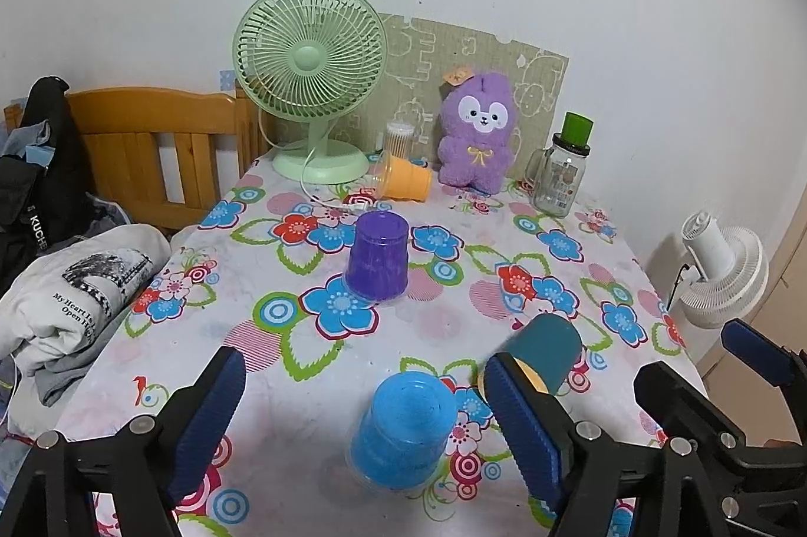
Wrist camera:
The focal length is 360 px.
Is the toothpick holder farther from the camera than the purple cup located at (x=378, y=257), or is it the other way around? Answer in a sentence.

The toothpick holder is deeper.

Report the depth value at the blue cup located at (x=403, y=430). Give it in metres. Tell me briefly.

About 0.193 meters from the camera.

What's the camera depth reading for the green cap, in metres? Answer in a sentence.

That's 0.507 meters.

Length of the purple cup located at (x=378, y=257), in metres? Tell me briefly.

close to 0.096 meters

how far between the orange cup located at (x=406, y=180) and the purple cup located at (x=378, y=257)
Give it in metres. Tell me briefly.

~0.221 meters

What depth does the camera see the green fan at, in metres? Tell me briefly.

Looks like 0.453 meters.

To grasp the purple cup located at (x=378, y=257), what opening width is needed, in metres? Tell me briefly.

roughly 0.061 meters

